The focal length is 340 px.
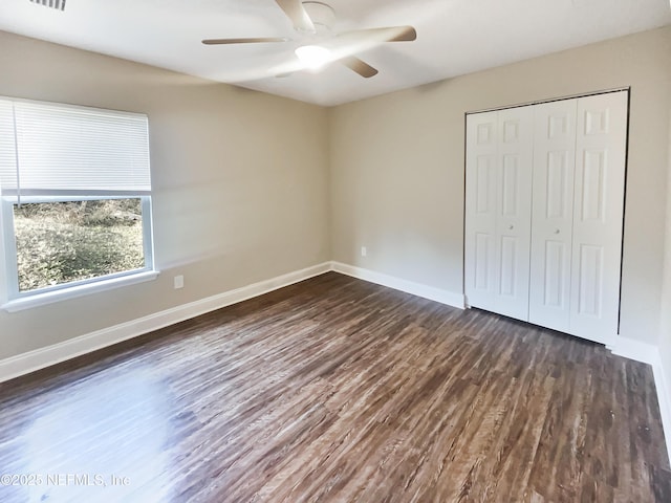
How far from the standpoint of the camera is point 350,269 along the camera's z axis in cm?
503

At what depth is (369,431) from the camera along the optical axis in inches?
76.0

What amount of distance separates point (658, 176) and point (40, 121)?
14.9ft

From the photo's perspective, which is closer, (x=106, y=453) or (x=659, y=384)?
(x=106, y=453)

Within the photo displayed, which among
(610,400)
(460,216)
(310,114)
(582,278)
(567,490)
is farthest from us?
(310,114)

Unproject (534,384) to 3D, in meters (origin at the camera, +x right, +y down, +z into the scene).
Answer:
(1.39, 0.93, 2.37)

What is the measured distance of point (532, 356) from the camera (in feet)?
8.95

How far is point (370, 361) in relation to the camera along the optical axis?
2.69 metres

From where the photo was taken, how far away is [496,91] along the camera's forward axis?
326 cm

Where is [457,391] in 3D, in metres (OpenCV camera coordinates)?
(0.83, 0.95, 2.30)

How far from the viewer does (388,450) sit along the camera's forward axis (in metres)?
1.79

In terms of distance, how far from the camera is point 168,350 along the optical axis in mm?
2863

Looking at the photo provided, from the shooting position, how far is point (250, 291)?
163 inches

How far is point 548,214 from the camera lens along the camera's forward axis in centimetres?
304

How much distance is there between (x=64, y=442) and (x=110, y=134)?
229 centimetres

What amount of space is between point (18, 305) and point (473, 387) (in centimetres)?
331

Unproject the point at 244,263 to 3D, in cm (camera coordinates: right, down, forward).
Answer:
(-109, 14, 408)

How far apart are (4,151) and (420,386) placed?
331 cm

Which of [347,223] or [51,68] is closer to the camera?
[51,68]

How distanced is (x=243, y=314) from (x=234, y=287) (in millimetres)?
492

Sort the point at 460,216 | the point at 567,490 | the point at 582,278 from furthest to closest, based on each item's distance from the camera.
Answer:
the point at 460,216
the point at 582,278
the point at 567,490

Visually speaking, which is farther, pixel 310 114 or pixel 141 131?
pixel 310 114

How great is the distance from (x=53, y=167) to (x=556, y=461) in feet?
12.3
